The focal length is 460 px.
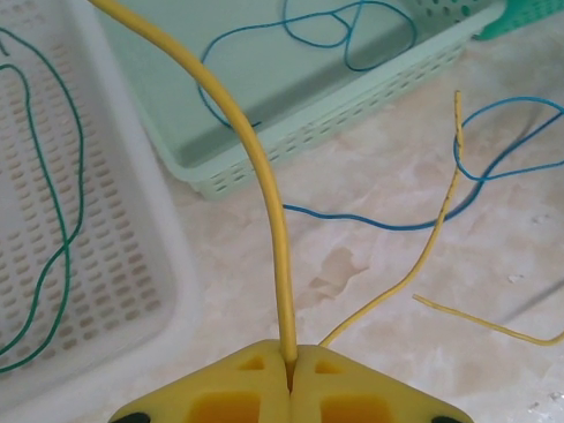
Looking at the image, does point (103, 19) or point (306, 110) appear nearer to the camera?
point (306, 110)

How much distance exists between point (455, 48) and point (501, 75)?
0.224ft

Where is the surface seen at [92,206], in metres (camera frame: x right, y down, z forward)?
(-0.146, -0.004, 0.351)

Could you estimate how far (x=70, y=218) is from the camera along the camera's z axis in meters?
0.349

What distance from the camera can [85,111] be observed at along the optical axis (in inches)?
14.76

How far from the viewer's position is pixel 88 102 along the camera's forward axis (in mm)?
377

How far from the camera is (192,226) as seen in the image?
35.0cm

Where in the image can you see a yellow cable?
[427, 249]

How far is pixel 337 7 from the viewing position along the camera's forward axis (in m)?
0.399

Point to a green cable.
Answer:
[66,244]

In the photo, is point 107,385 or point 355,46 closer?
point 107,385

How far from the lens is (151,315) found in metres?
0.327

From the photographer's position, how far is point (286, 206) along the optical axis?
13.64 inches

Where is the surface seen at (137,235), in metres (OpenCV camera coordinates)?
(-0.108, 0.018, 0.343)

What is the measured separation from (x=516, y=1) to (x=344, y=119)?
141 millimetres

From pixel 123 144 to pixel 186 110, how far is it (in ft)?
0.424

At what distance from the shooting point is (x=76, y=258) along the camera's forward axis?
340 mm

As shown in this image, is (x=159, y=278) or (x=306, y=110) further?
(x=159, y=278)

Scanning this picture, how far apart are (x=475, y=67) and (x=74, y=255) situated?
358 mm

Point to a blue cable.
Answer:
(330, 19)
